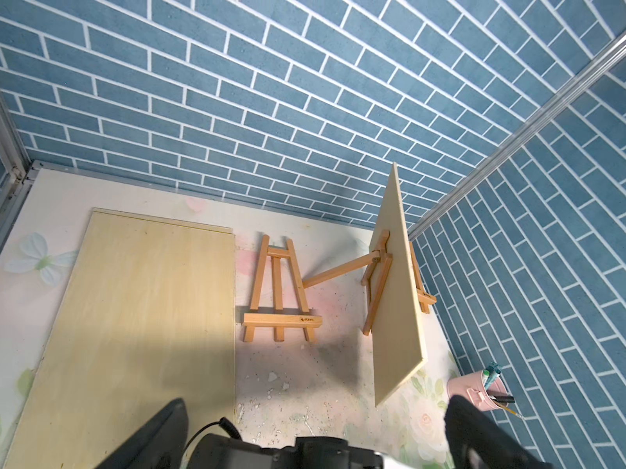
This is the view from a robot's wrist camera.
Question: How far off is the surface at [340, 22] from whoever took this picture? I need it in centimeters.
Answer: 51.5

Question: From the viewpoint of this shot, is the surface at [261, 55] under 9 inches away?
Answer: Nope.

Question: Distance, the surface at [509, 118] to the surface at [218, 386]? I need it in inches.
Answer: 38.7

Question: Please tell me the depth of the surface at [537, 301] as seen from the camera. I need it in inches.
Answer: 28.7

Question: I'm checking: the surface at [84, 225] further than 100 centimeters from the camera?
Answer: Nope.

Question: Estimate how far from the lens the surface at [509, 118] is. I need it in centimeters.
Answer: 76.5

